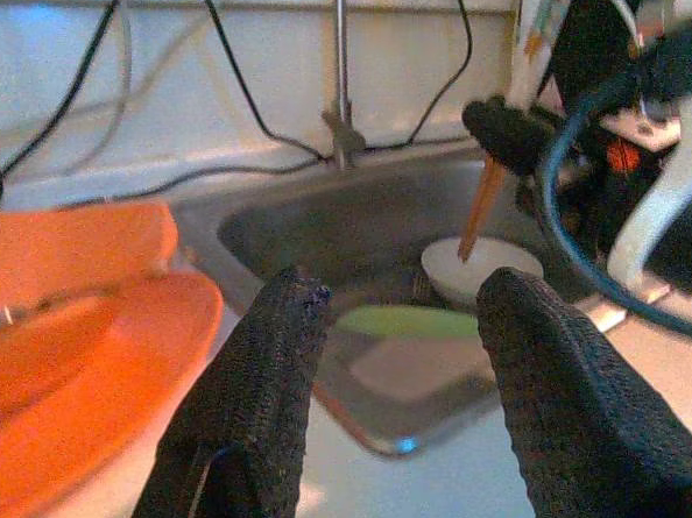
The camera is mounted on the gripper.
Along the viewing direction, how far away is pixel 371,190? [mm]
617 millimeters
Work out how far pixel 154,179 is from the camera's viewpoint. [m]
0.538 meters
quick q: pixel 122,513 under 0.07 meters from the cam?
no
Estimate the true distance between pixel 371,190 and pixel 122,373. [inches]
17.2 inches
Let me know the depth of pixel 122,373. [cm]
23.2 centimeters
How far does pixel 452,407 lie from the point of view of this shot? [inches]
8.1 inches
